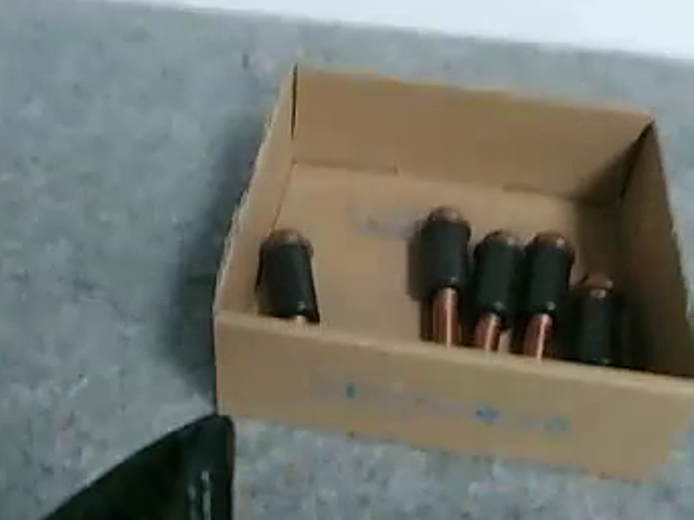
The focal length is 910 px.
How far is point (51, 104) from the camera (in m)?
0.450
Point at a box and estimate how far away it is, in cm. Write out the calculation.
Pixel: (452, 401)
Opposite edges: (230, 231), (693, 306)
Apparent span = √((693 - 230)² + (306 - 231)²) = 469 px
Physical span ≈ 16.0 cm
Distance = focal length · physical span / apparent span = 910 · 16.0 / 469 = 31.0 cm
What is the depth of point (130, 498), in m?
0.107
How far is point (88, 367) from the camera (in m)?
0.335
